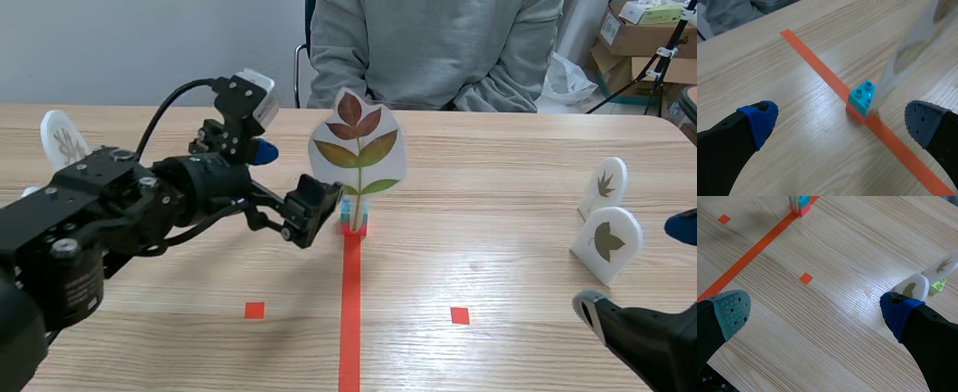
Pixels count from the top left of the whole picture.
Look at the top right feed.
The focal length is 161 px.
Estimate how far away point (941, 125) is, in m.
0.077
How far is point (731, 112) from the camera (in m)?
0.217
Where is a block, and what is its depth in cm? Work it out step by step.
Location: (861, 98)
Edge pixels: (856, 110), (865, 80)
Size in the image = √((865 − 856)² + (110 − 80)²) = 31 px
Actual size ≈ 3.7 cm
Distance from the camera = focal length × actual size / size in the image = 161 × 3.7 / 31 = 19.2 cm
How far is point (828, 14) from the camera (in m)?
0.322
